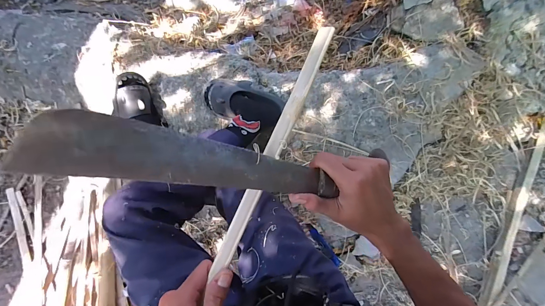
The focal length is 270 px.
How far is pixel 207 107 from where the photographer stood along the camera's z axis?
3.211 ft

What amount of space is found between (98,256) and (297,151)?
2.420 feet

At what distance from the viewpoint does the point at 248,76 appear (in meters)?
1.01

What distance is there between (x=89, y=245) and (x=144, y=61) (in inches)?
27.04

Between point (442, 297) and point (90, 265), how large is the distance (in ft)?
3.20

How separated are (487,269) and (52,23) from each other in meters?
1.85

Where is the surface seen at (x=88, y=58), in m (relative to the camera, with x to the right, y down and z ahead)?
(-0.715, -0.367, 1.062)

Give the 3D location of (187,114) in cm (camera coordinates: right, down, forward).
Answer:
(-31.1, -14.0, 100.4)

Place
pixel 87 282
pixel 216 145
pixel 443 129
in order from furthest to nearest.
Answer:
pixel 443 129
pixel 87 282
pixel 216 145

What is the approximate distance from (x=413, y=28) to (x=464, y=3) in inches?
7.44

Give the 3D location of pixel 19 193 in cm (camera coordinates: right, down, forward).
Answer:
(-92.4, 14.9, 99.9)

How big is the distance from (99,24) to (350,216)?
1264 mm

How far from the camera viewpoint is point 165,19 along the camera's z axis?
141.9 centimetres

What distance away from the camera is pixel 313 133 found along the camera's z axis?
0.94m

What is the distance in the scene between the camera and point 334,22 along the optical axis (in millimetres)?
1303

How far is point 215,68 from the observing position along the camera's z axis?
104.2 centimetres

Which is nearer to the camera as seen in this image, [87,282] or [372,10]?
[87,282]

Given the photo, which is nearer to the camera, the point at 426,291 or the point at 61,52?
the point at 426,291

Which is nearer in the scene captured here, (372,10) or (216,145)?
(216,145)

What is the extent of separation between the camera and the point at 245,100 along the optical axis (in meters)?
0.88

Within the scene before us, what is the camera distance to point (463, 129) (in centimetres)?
95.5

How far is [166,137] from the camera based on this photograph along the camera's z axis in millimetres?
219

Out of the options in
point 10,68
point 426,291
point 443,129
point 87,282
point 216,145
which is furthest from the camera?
point 10,68
